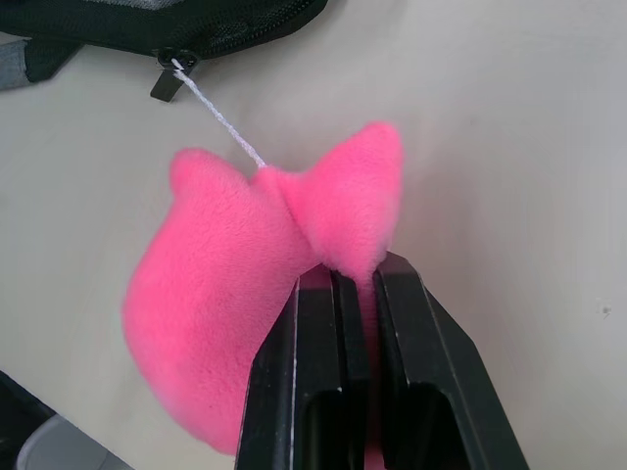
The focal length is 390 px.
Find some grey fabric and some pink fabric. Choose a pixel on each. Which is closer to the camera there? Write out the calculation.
Grey fabric: pixel (14, 77), depth ~ 20.1 cm
Pink fabric: pixel (212, 283), depth ~ 9.5 cm
Depths: 9.5 < 20.1
Closer: pink fabric
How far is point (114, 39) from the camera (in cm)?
16.1
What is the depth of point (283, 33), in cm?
14.3
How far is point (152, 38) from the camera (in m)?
0.152
